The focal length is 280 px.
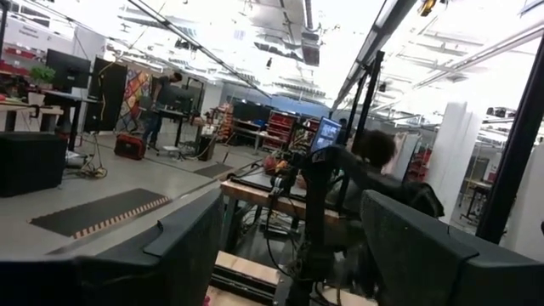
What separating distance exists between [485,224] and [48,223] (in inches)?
121.00

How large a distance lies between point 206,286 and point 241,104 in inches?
223.51

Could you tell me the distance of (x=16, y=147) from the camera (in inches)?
105.14

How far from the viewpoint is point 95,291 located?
3.9 cm

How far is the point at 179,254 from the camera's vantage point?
6.6cm

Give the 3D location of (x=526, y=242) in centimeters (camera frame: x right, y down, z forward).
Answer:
(221.9, 76.8, 238.8)

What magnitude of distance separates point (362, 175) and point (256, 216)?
6.751ft

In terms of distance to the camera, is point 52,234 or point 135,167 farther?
point 135,167

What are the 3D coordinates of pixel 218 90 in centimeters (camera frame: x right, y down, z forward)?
(-114.4, -134.8, 573.4)

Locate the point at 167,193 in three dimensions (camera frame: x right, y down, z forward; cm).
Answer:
(-146.5, 52.8, 379.7)

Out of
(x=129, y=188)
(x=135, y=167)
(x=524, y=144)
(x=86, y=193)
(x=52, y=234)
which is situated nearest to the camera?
(x=524, y=144)

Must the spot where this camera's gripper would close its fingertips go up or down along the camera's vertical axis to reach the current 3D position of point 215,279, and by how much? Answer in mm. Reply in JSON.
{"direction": "down", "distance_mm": 312}

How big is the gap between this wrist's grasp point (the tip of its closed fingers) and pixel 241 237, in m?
2.538

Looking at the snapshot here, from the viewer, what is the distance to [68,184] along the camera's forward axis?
329.5 centimetres

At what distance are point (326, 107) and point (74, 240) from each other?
4.416 metres

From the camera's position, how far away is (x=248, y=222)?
259.6 centimetres

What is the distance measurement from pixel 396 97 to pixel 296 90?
5.979 feet

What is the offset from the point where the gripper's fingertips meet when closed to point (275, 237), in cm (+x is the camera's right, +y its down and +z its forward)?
(1.0, 76.9, 252.3)

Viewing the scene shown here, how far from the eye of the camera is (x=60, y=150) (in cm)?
315.1

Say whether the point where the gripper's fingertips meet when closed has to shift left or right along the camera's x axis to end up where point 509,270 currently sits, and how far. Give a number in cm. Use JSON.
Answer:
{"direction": "right", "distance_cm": 3.1}

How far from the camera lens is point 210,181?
4691 mm

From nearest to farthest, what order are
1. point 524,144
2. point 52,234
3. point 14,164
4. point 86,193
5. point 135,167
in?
point 524,144
point 52,234
point 14,164
point 86,193
point 135,167

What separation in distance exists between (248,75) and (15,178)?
3.913 metres

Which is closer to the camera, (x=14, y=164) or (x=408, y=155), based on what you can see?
(x=14, y=164)

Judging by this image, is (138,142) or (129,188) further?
(138,142)

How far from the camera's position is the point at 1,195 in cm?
262.1

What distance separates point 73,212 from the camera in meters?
2.674
